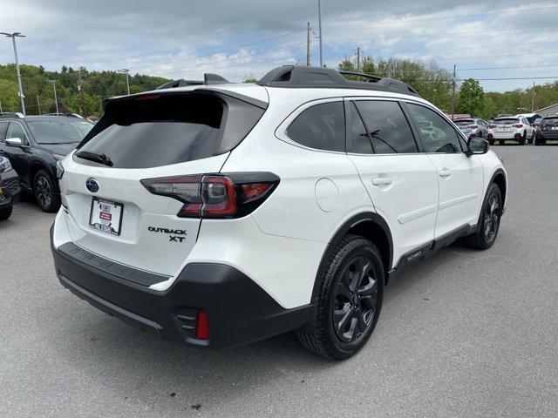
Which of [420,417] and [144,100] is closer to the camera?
[420,417]

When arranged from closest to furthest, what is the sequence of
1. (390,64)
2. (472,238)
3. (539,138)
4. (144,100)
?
(144,100), (472,238), (539,138), (390,64)

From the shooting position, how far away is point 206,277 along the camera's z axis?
2.12 meters

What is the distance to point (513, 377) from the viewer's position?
271cm

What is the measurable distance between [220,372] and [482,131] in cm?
2608

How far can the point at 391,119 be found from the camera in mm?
3506

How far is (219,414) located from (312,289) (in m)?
0.85

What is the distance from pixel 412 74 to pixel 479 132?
4118 centimetres

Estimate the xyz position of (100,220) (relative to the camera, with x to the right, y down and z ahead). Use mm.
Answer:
(-1079, 71, 2701)

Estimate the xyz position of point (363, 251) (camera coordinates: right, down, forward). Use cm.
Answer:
(55, 27, 290)

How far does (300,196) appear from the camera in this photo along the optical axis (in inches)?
94.7

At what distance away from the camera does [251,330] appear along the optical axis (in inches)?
90.6

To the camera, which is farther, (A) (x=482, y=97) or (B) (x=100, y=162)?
(A) (x=482, y=97)

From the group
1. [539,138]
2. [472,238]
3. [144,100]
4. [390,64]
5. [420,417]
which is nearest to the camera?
[420,417]

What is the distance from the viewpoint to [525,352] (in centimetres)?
299

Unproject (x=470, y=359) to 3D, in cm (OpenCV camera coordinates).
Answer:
(125, 98, 292)

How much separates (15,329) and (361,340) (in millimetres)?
2617

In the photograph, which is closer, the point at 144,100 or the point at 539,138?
the point at 144,100

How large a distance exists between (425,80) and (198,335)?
6770 centimetres

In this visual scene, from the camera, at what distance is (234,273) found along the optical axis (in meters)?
2.15

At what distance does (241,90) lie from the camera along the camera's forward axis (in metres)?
2.54

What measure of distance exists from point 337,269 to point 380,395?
757 millimetres

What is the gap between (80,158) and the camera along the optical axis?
301cm
